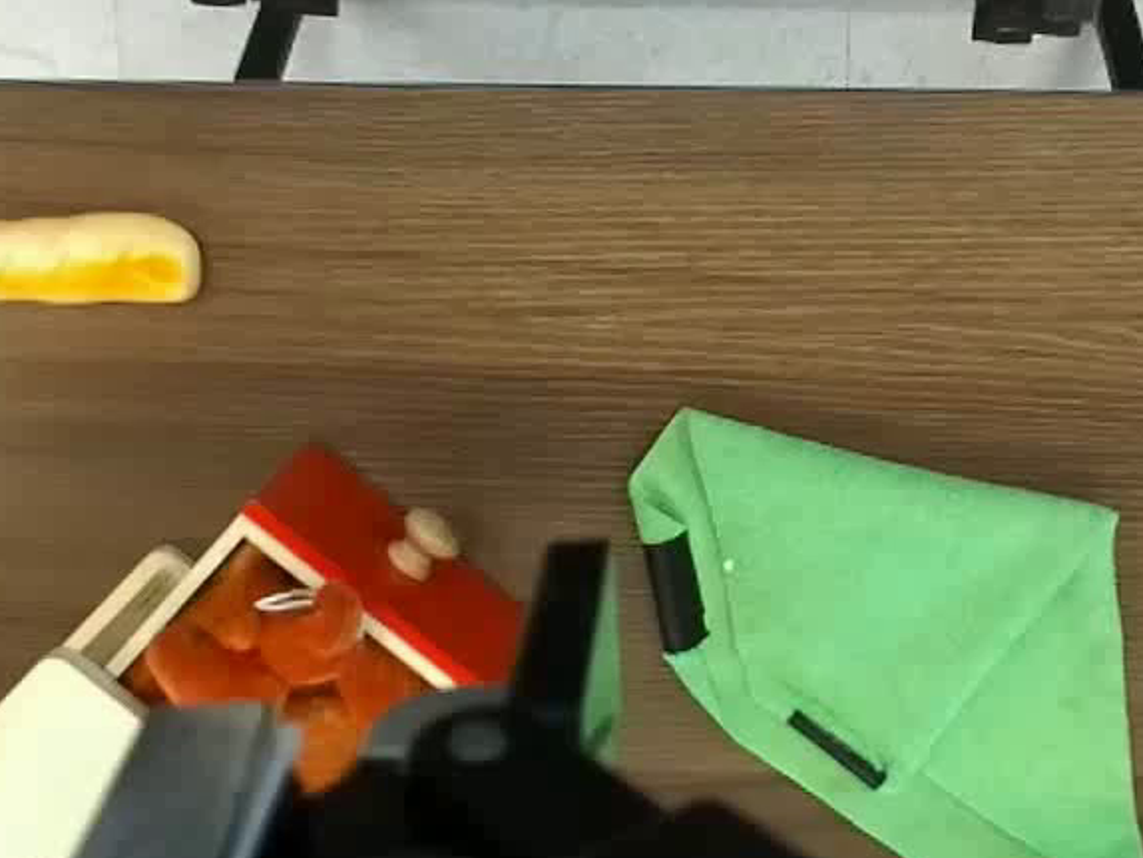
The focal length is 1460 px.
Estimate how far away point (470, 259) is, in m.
0.57
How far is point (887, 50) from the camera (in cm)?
129.7
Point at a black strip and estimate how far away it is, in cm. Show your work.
Position in the image: (668, 558)
Edge pixels: (666, 542), (687, 650)
Size in the image = √((687 − 666)² + (650 − 542)²) = 110 px
Real size ≈ 4.7 cm
Distance from the camera = focal length × real size / size in the image = 1460 × 4.7 / 110 = 62.4 cm
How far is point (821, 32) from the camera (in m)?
1.29
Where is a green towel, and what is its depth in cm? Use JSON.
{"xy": [907, 661], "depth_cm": 59.6}
